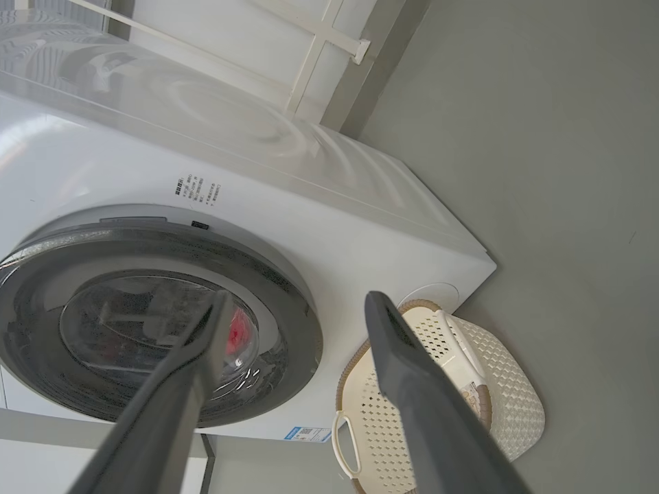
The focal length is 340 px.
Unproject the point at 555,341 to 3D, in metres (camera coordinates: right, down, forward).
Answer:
(0.285, 0.120, 0.459)

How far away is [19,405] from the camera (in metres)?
0.51

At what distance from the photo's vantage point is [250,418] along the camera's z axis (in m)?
0.60

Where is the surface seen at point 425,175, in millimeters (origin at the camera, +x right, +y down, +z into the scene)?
(210, -158, 774)

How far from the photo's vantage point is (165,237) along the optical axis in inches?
13.43

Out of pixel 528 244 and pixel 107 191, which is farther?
pixel 528 244

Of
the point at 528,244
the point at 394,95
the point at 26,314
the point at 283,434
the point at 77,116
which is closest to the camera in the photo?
the point at 77,116

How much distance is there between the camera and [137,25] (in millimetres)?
907

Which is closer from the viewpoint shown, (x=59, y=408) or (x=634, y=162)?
(x=634, y=162)

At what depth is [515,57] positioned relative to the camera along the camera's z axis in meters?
0.62

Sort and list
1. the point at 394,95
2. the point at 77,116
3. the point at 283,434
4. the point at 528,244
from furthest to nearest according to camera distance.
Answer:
1. the point at 394,95
2. the point at 283,434
3. the point at 528,244
4. the point at 77,116

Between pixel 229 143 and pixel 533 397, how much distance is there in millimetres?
467

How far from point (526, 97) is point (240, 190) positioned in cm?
50.4

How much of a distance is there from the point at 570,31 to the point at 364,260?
47.3 centimetres

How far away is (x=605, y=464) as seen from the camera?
380 mm

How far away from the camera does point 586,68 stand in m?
0.50

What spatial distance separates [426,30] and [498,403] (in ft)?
3.08

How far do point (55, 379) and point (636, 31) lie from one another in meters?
0.94

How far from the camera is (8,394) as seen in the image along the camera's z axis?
0.50 m

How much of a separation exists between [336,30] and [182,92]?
0.73m

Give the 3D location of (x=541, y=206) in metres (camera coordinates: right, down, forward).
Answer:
(0.302, -0.059, 0.520)

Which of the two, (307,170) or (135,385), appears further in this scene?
(135,385)

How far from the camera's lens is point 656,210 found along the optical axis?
393mm
